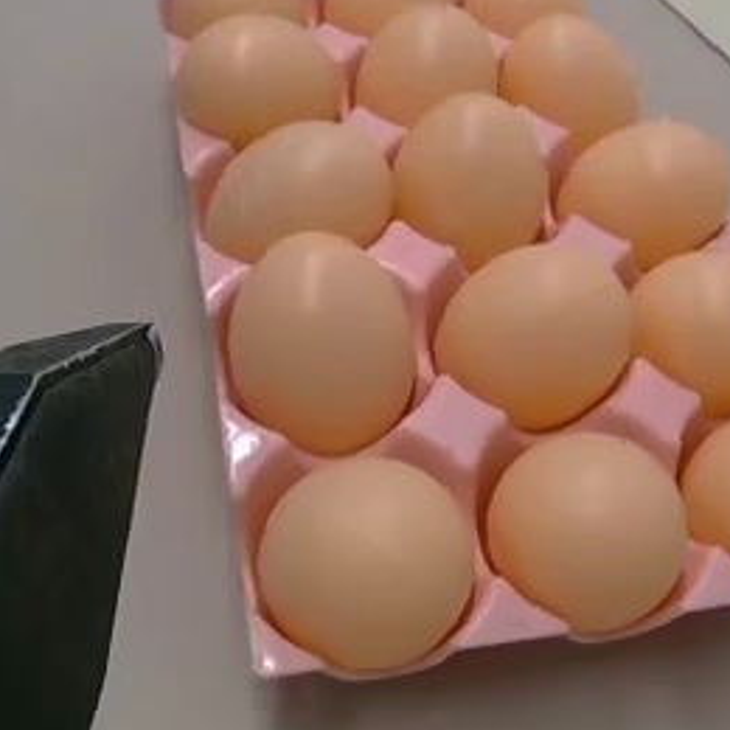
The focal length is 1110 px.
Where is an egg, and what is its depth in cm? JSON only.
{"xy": [318, 318], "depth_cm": 22.7}
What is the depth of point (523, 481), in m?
0.215
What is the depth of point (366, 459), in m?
0.213
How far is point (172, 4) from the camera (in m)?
0.338
